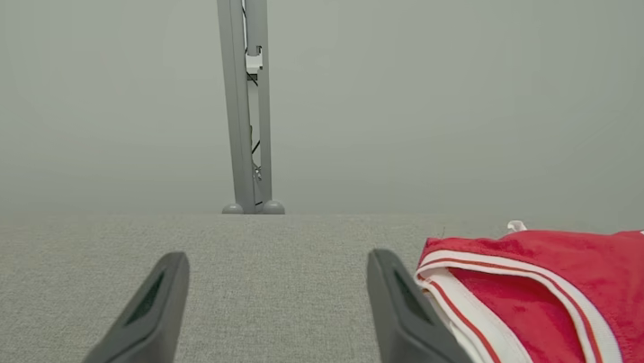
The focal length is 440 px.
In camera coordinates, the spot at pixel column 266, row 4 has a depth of 67 centimetres.
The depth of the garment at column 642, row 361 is 23 centimetres.
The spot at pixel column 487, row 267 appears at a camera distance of 29 centimetres.
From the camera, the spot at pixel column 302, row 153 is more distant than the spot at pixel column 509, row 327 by 50 centimetres.
